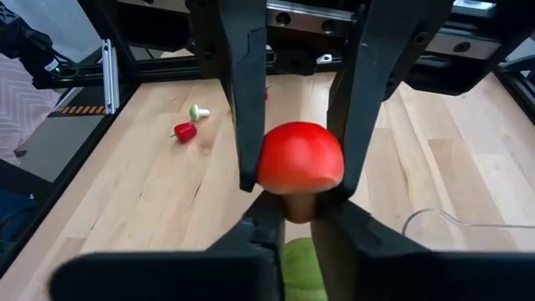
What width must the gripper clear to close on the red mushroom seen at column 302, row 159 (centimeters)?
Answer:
2.5
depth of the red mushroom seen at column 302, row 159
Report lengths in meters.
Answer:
0.080
